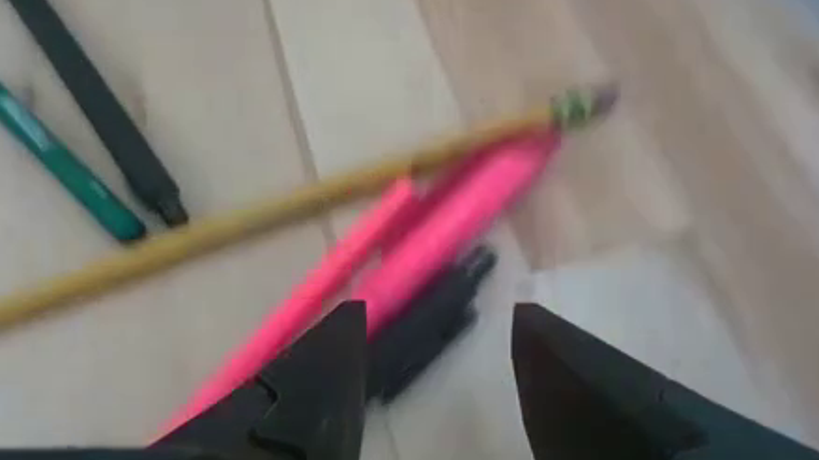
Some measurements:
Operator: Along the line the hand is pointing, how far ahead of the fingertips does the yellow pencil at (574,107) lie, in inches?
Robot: 2.8 in
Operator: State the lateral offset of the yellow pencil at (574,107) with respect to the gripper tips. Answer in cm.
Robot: right 4.2 cm
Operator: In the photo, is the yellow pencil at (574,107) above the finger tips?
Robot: yes
